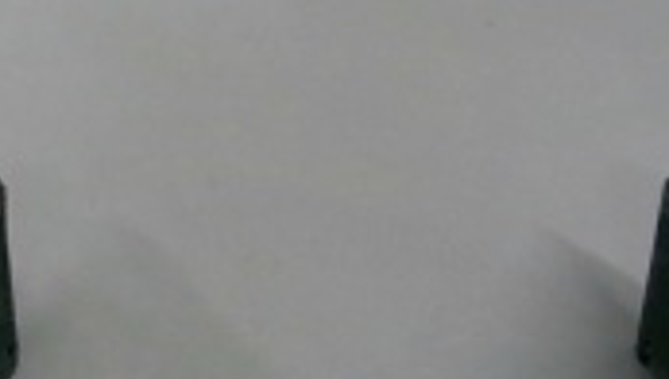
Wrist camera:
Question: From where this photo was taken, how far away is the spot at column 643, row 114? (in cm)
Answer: Estimated at 12.6 centimetres.

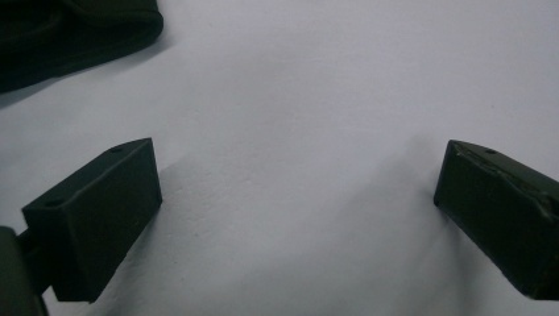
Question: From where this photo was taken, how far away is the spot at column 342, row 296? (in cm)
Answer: Estimated at 8.5 centimetres.

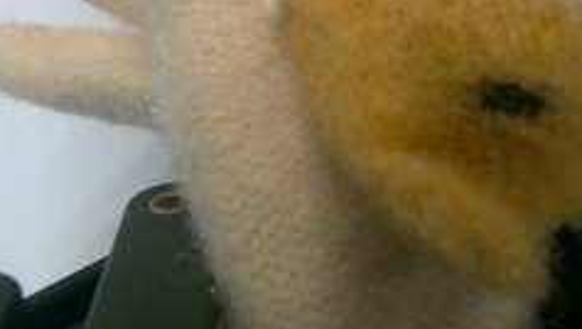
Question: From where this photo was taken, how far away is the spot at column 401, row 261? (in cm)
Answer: Estimated at 6.4 centimetres.

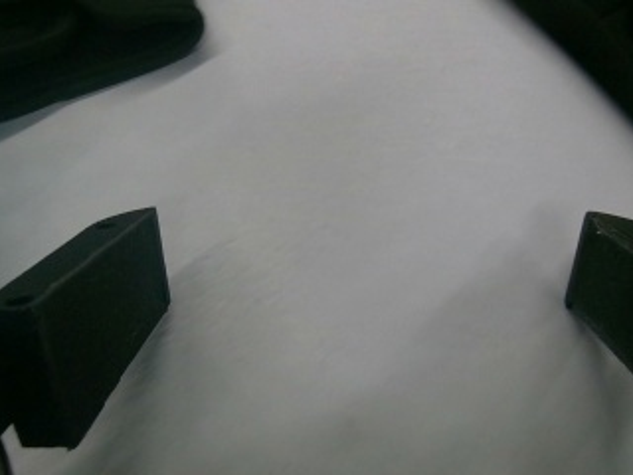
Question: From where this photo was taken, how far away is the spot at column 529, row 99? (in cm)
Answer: Estimated at 12.1 centimetres.

